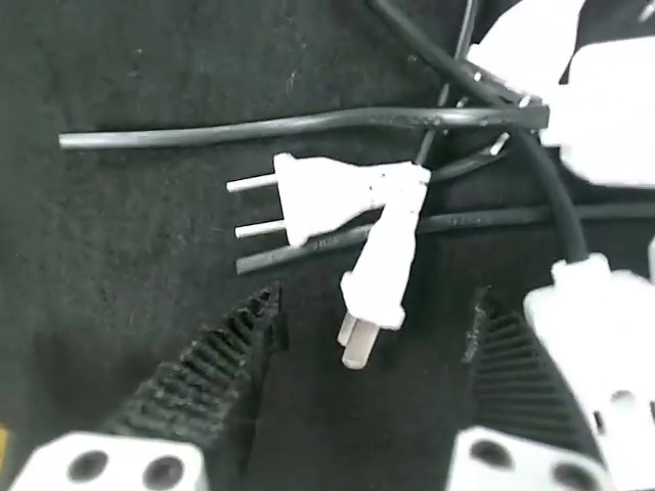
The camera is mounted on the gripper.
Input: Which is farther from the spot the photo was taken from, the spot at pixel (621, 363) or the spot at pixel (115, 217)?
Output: The spot at pixel (115, 217)
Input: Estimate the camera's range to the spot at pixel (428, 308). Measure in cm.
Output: Roughly 13.4 cm
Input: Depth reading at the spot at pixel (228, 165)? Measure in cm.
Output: Roughly 13.8 cm
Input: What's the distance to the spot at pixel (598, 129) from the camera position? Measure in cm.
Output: Roughly 9.8 cm
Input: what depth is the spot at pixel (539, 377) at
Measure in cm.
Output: Roughly 9.3 cm
